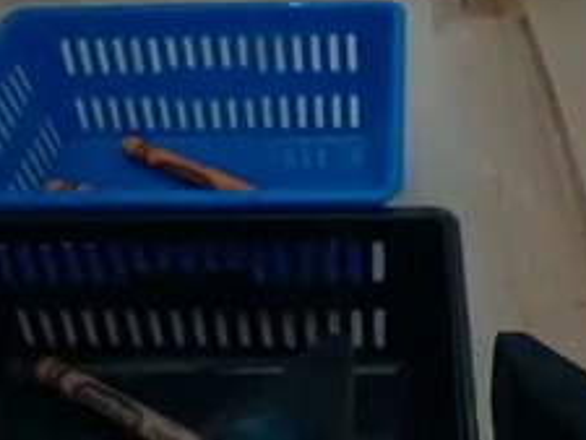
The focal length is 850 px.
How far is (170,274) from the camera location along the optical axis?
24.9 cm

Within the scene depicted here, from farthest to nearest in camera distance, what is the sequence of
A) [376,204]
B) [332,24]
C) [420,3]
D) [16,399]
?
[420,3] → [332,24] → [16,399] → [376,204]

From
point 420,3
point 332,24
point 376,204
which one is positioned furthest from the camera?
point 420,3

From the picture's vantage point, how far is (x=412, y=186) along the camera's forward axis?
1.060 feet

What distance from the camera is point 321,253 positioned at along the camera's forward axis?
0.788 ft

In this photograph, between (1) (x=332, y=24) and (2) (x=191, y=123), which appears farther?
(2) (x=191, y=123)

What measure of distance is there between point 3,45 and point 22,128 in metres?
0.031

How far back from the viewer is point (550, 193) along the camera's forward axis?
1.025ft

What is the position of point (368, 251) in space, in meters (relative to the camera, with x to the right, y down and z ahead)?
(0.022, 0.009, 0.238)

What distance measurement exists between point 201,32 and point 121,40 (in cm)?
3.2

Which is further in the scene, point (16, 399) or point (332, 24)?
point (332, 24)

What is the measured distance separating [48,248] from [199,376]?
0.059 m

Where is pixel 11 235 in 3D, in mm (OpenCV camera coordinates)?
(-80, 5, 247)

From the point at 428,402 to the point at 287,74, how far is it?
155 millimetres

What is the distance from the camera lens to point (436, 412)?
0.688ft

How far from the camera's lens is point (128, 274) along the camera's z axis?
0.251 metres

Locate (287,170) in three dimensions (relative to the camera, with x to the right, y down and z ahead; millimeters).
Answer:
(-2, -19, 332)

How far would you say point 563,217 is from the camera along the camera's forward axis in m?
0.303

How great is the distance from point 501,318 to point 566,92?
134 millimetres

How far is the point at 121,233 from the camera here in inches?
9.55

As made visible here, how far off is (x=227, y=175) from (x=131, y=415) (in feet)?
0.364

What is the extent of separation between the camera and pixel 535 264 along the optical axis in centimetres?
28.7

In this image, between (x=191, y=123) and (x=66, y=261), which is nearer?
(x=66, y=261)
